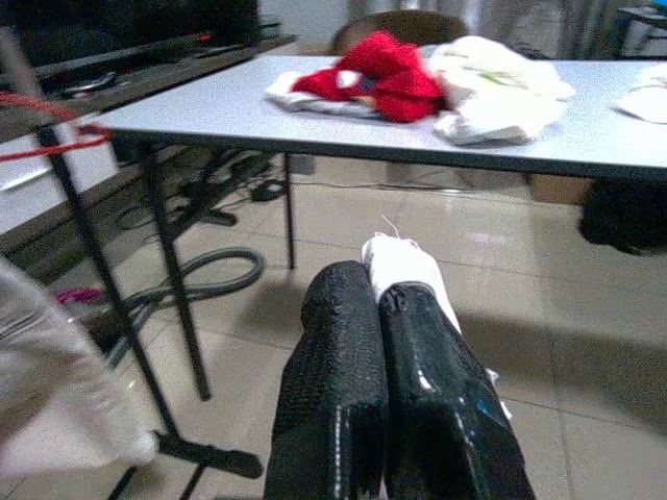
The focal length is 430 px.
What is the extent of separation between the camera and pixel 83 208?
25.29 inches

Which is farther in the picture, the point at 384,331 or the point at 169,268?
the point at 169,268

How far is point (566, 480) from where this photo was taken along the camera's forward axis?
2.837 ft

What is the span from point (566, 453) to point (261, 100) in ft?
3.139

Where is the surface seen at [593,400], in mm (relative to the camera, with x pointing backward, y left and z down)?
(-1029, -619, 369)

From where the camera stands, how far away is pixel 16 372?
42.2cm

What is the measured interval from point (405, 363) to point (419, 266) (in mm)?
34

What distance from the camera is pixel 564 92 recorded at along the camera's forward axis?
2.192 feet

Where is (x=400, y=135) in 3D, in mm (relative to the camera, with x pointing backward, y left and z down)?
(-539, -79, -143)

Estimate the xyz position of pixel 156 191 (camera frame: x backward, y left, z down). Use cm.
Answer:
(-75.5, 32.3, -10.2)

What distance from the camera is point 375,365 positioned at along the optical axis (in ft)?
0.201

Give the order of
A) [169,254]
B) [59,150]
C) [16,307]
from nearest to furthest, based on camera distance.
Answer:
[16,307] < [59,150] < [169,254]

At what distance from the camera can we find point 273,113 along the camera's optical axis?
678 mm

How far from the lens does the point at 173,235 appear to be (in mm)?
817

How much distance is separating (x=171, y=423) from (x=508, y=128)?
2.807ft

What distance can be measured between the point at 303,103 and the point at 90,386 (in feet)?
1.580

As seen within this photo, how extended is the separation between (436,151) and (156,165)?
0.484m

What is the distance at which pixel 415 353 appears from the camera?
64 millimetres

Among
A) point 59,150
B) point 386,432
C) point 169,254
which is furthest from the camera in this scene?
point 169,254

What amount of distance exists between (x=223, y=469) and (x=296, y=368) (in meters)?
0.971

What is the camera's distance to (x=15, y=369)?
1.377 ft

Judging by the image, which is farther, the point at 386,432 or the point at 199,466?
the point at 199,466

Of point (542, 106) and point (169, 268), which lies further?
point (169, 268)
